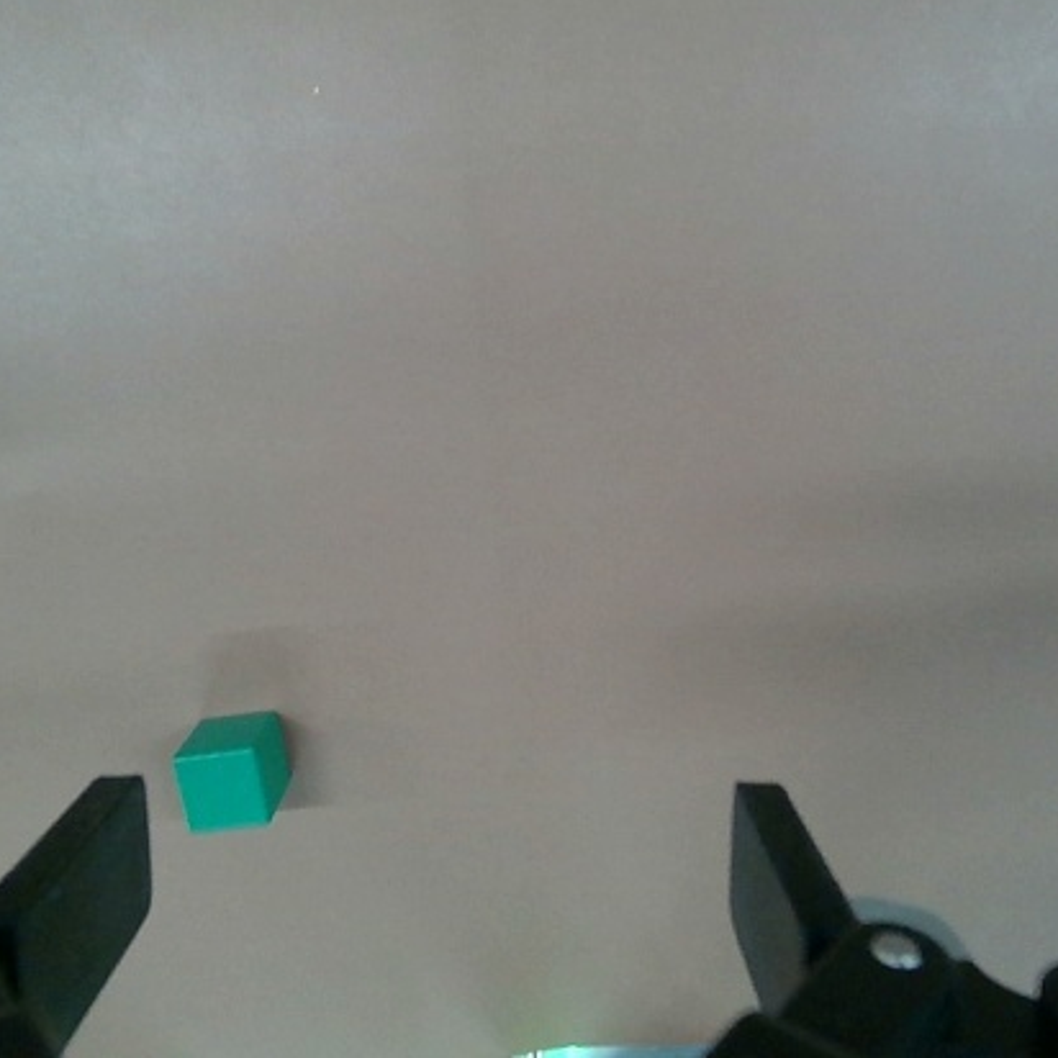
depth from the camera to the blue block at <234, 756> Approximately 564 millimeters
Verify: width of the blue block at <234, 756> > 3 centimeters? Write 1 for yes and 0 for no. 1
